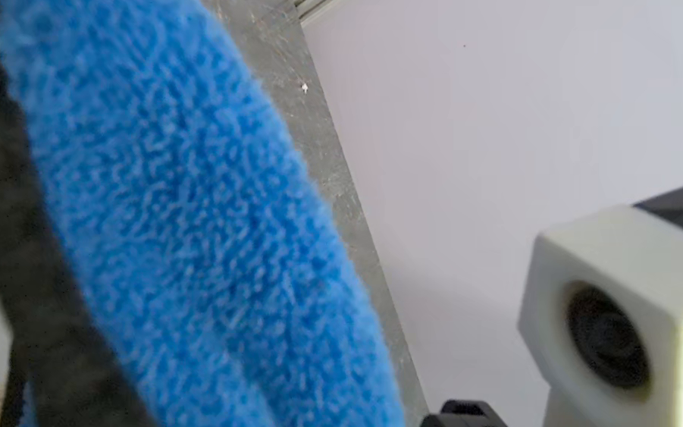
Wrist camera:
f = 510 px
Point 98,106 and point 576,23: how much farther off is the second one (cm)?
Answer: 62.7 cm
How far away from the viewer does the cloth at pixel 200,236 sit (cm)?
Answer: 6.1 cm
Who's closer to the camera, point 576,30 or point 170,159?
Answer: point 170,159
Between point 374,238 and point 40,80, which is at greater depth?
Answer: point 374,238
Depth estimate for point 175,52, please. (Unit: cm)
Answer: 6.0 cm
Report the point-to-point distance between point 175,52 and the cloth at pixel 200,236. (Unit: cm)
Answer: 2.1 cm
